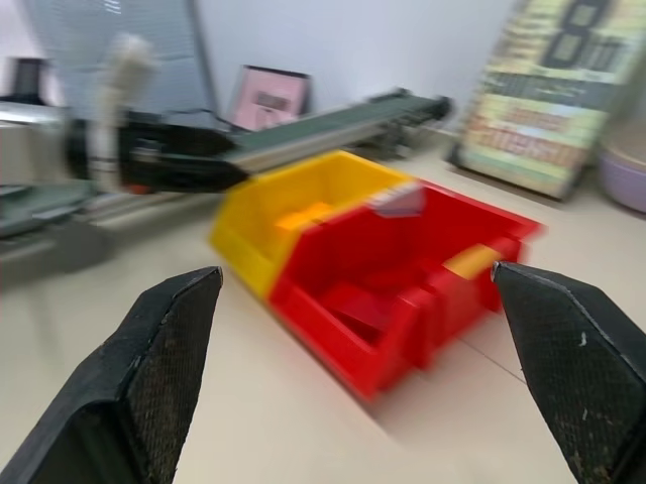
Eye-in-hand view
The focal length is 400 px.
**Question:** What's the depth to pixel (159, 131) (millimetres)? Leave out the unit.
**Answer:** 314

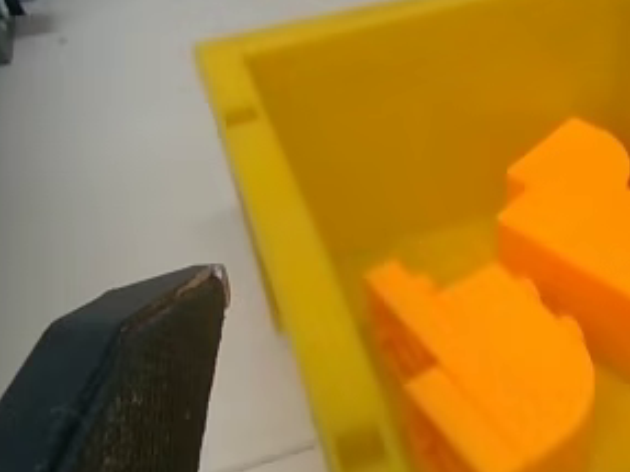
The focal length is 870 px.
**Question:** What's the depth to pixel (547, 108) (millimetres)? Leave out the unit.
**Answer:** 233

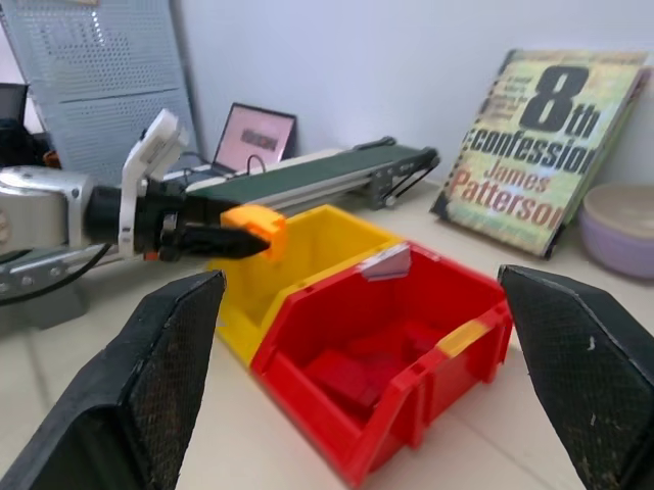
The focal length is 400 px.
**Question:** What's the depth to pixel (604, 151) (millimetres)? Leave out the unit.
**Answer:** 466

